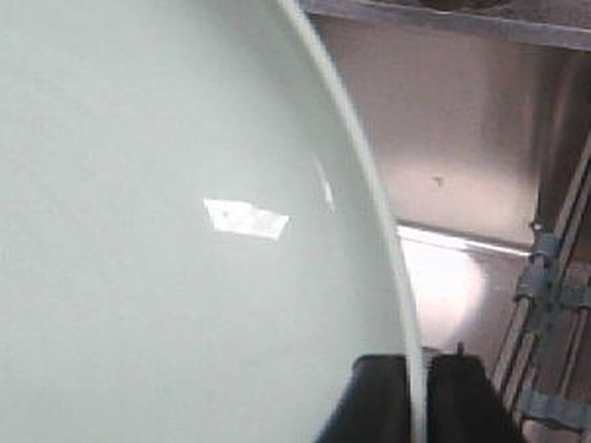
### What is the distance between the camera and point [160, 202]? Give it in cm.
15.4

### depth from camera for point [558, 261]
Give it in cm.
46.9

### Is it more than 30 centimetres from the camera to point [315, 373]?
no

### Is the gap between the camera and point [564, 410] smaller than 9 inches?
no

